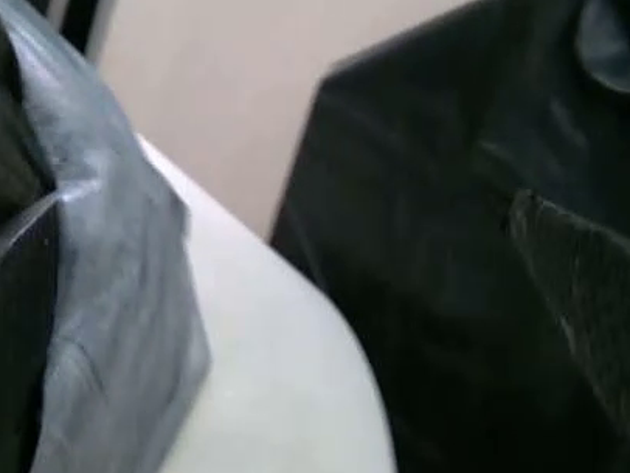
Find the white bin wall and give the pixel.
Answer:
(276, 424)

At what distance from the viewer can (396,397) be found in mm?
318

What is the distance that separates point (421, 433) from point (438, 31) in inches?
7.06

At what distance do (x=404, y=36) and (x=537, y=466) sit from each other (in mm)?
195

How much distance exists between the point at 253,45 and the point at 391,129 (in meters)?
0.211

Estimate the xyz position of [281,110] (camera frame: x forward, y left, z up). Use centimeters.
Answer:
(45.0, 3.1, 8.5)

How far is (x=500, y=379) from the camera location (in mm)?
283

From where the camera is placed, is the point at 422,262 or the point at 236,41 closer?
the point at 422,262

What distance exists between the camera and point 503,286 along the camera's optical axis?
28.6cm

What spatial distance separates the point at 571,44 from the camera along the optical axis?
0.292 meters

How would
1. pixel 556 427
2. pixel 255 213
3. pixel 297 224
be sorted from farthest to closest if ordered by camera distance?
pixel 255 213 → pixel 297 224 → pixel 556 427

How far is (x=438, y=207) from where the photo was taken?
0.307 m

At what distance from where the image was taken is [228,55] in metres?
0.504

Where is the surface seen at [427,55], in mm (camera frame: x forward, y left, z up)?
(315, -67, 83)

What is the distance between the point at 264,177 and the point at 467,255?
210mm

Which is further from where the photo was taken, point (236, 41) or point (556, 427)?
point (236, 41)

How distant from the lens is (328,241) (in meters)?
0.341

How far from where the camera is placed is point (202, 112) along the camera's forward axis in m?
0.522
